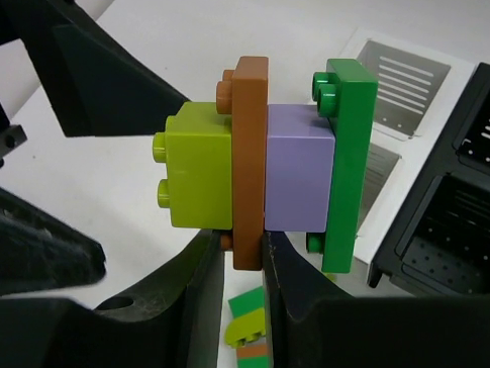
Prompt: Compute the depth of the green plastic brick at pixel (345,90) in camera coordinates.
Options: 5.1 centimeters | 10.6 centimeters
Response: 10.6 centimeters

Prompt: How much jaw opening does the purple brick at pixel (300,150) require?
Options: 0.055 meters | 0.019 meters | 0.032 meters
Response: 0.019 meters

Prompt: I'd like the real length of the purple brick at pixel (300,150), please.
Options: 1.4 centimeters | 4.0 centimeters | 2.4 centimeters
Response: 4.0 centimeters

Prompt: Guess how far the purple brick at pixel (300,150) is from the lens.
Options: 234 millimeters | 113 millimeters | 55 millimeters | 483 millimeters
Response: 113 millimeters

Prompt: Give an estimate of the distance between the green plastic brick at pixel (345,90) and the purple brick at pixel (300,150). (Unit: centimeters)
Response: 2.0 centimeters

